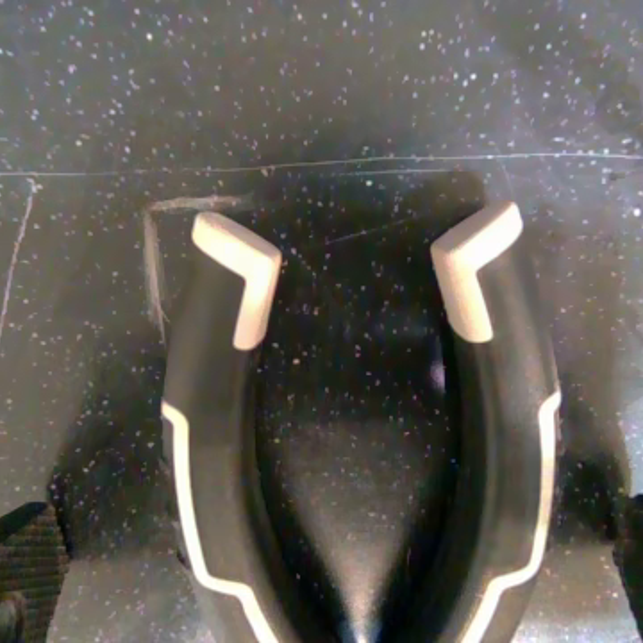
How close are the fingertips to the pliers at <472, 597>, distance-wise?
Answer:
About 1.0 in.
